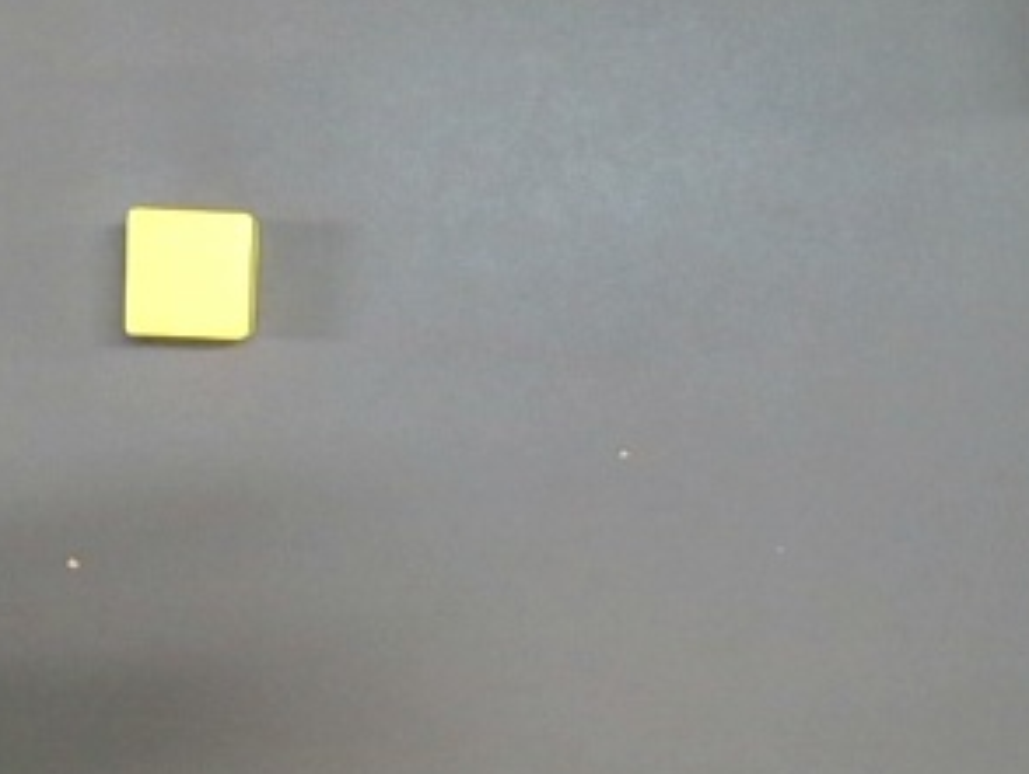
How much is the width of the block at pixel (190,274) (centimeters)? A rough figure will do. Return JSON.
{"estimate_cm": 5}
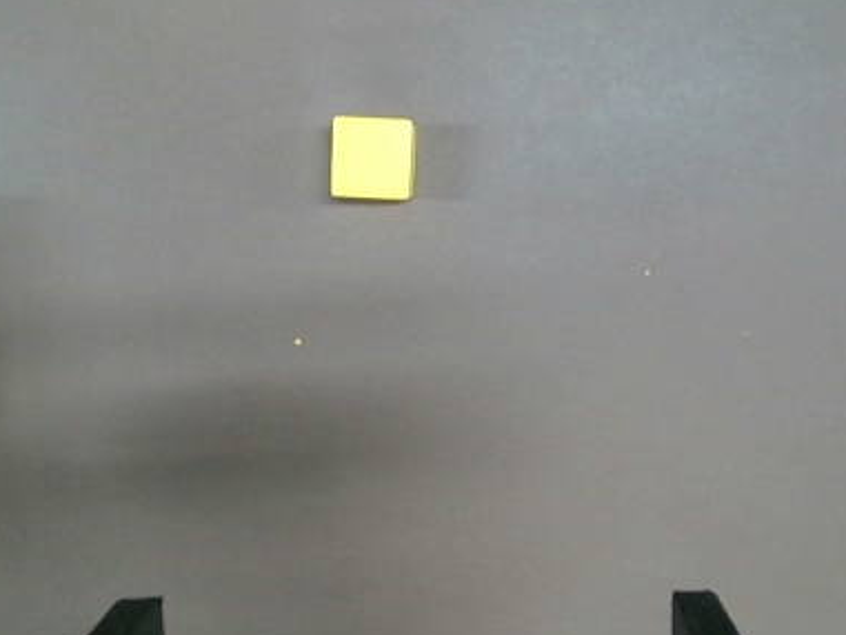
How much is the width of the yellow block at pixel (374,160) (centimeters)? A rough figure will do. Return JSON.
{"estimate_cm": 5}
